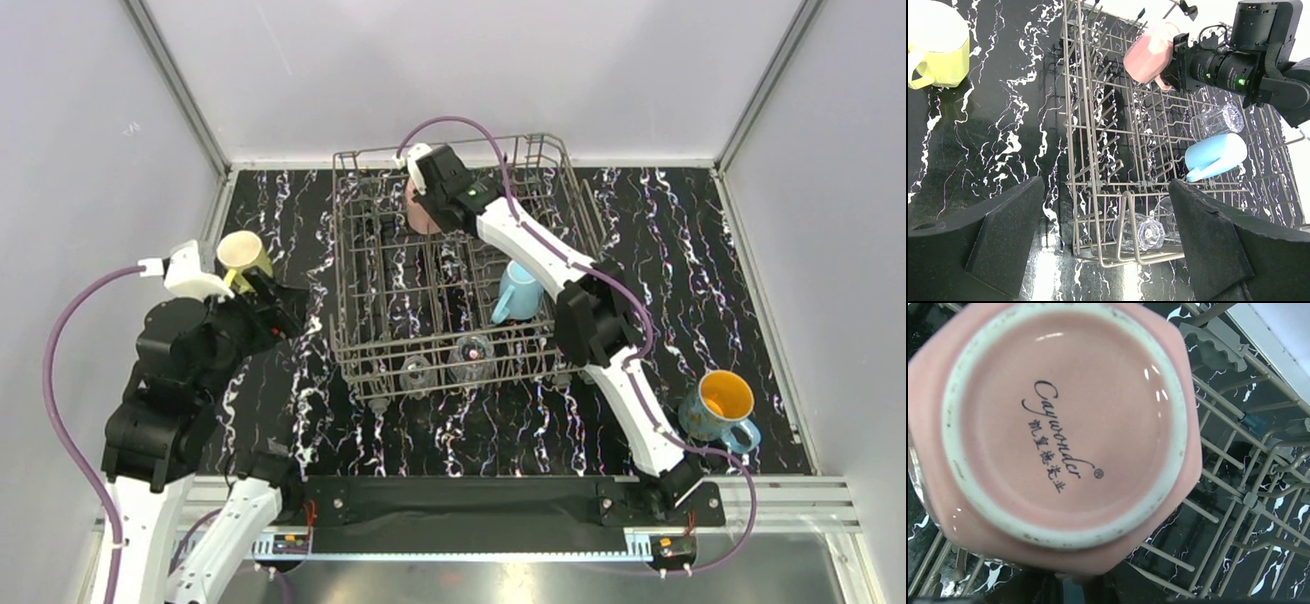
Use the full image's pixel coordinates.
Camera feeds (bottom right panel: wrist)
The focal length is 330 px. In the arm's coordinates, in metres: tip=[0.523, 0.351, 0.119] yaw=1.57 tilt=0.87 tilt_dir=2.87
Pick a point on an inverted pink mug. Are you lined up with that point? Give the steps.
Inverted pink mug: at (1062, 421)
Going straight down, the gripper lands at: (1039, 519)
Error right in the picture ≈ -0.020 m (measured parallel to the ground, though from here the point appears right of the landing spot)
Error up in the picture ≈ 0.043 m
Picture right, in the arm's axes = (cos(yaw), sin(yaw)) = (cos(1.57), sin(1.57)) = (0.001, 1.000)
Picture up, in the arm's axes = (-sin(yaw), cos(yaw)) = (-1.000, 0.001)
Move = error right × picture right + error up × picture up = -0.020 × (0.001, 1.000) + 0.043 × (-1.000, 0.001) = (-0.043, -0.020) m
New position = tip + move = (0.523, 0.351) + (-0.043, -0.020) = (0.480, 0.331) m
Length of the move = √((-0.043)² + (-0.020)²) = 0.047 m
Lined up (within 0.02 m)? 0.047 ≥ 0.02, so no
